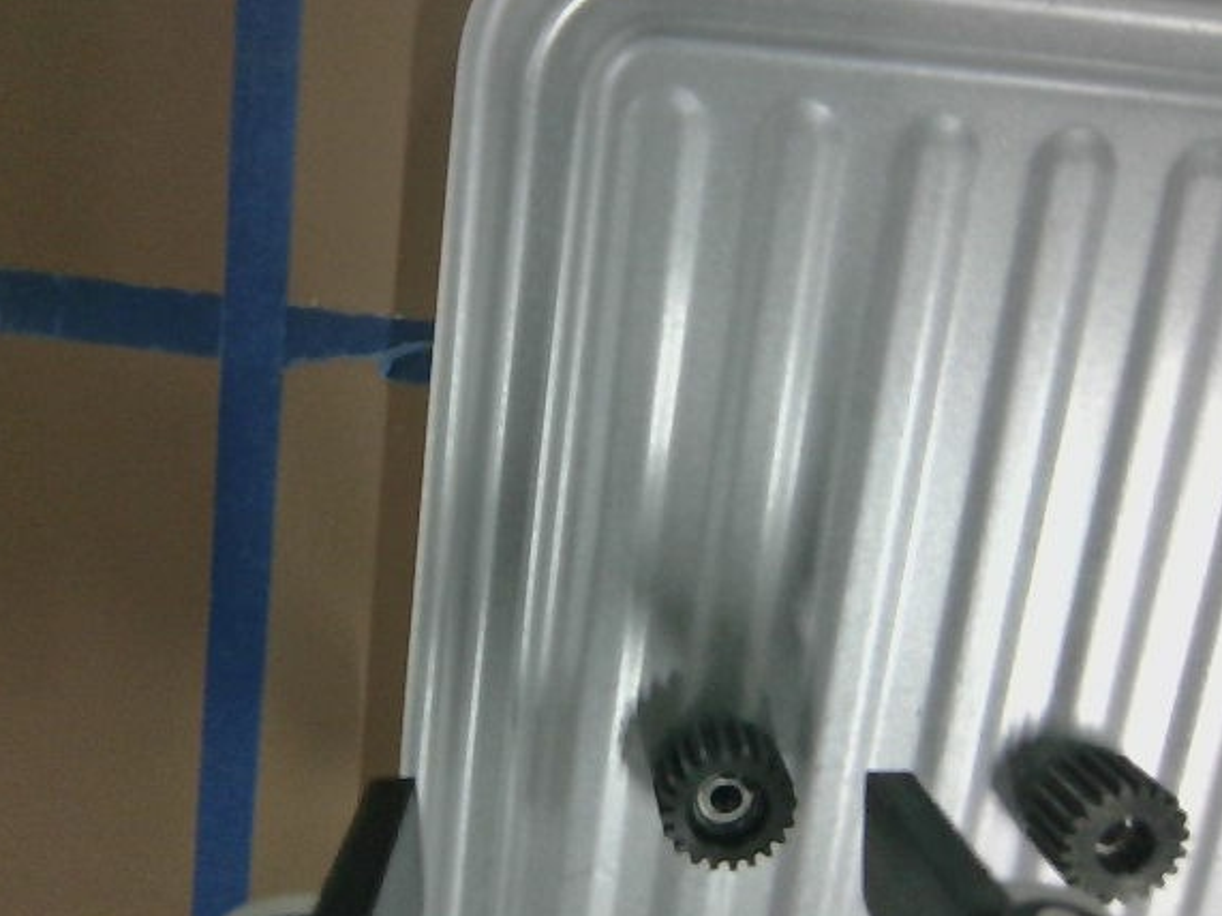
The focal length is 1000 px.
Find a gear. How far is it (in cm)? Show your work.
Position in the image: (724, 786)
Endpoints: (704, 719), (743, 860)
Apparent size = √((743 − 704)² + (860 − 719)²) = 146 px
Actual size ≈ 2.2 cm
Depth = focal length × actual size ÷ apparent size = 1000 × 2.2 ÷ 146 = 15.1 cm
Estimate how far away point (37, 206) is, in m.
0.153
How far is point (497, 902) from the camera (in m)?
0.171
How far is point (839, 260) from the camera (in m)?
0.150
